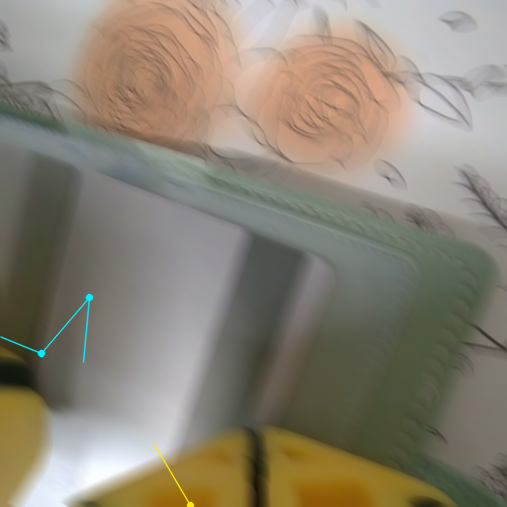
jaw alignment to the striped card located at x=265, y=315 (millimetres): 2 to the right, 24 up
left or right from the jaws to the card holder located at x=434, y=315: right
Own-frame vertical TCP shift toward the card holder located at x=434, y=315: up
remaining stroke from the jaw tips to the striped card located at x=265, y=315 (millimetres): 14
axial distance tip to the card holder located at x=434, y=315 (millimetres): 7
